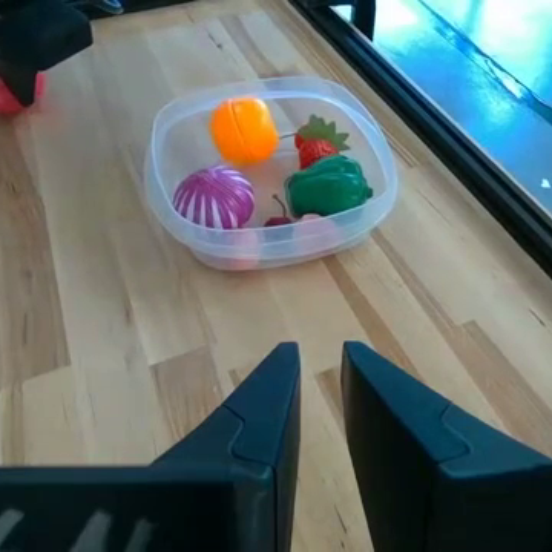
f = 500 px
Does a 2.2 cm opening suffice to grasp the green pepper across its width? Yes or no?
No.
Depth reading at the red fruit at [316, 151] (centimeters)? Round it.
38
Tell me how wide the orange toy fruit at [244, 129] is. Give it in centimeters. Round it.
5
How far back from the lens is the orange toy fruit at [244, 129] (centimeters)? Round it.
38
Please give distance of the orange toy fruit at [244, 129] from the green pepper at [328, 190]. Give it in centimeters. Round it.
9
